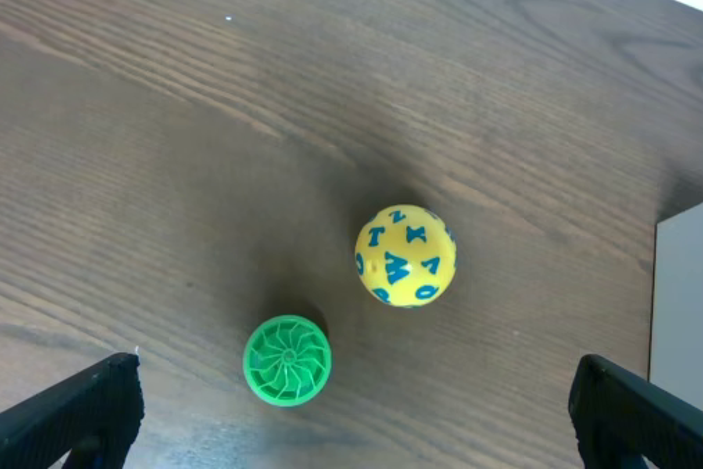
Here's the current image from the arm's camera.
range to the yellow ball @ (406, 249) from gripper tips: 0.170 m
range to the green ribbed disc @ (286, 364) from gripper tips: 0.175 m
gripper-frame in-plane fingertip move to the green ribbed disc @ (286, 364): left by 0.037 m, then down by 0.117 m
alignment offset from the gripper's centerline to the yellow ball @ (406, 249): right by 0.033 m, then down by 0.058 m
